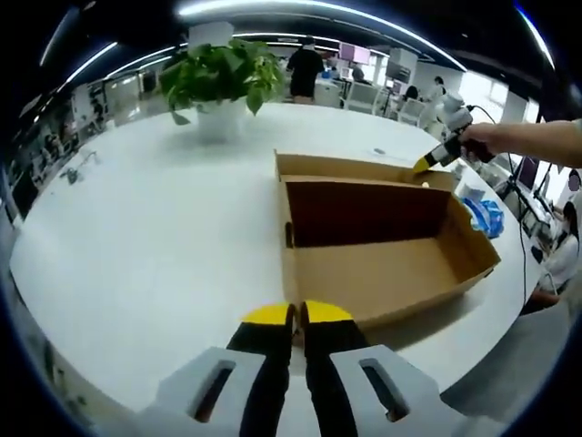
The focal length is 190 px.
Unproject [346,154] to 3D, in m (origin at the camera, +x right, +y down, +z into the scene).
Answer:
(0.130, -0.170, 0.494)

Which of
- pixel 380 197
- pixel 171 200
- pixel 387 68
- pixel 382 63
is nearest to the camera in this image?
pixel 380 197

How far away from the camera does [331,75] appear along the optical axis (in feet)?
13.396

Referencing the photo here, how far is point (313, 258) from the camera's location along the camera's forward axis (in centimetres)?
24.5

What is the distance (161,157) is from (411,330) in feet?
2.135

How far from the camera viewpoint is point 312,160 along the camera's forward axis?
0.357 m

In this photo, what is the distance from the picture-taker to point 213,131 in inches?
18.32

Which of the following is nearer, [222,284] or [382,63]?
[222,284]

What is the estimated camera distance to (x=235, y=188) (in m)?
0.338

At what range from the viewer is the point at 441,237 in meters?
0.279

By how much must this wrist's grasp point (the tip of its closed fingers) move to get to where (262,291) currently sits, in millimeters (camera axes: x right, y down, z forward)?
(-39, 35, 83)

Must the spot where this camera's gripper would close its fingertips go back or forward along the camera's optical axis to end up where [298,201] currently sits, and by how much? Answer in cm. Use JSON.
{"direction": "forward", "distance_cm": 9.6}

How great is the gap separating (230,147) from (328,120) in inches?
18.02

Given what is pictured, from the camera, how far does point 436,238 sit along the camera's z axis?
0.288 m

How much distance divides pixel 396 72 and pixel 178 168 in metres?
4.011

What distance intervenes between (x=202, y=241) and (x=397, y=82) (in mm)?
4196

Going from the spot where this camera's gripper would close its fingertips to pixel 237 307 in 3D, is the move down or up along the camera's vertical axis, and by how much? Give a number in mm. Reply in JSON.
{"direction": "down", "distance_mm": 49}

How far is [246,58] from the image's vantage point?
312 millimetres

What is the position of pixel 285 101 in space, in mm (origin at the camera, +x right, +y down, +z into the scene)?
(-188, -1784, 2595)

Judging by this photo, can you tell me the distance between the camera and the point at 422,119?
8.736ft

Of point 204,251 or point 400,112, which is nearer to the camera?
point 204,251

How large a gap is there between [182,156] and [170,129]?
1.055 ft

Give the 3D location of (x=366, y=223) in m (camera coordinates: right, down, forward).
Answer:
(0.096, 0.009, 0.259)

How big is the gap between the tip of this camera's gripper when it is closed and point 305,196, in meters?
0.119

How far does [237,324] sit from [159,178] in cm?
36.1

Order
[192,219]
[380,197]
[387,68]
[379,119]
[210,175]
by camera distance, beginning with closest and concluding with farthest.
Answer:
[380,197]
[192,219]
[210,175]
[379,119]
[387,68]

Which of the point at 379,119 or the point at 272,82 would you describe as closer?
the point at 272,82
